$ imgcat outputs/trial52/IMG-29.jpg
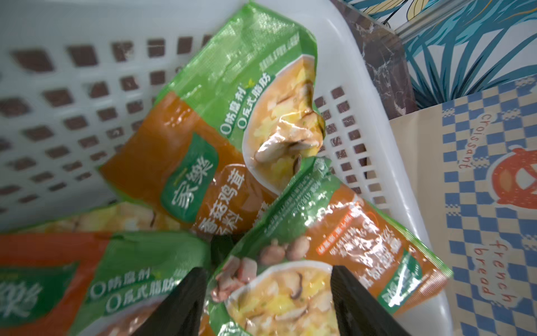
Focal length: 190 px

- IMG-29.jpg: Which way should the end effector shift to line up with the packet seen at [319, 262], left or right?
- Right, no doubt.
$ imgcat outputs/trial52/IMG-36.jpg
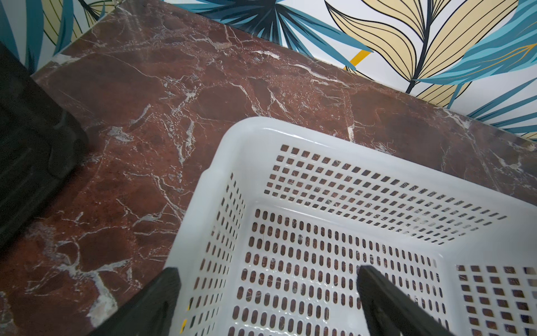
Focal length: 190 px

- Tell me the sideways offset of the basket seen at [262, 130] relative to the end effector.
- Something like 0.005 m to the left.
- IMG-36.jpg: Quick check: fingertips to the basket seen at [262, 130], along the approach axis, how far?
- 0.094 m along the approach axis.
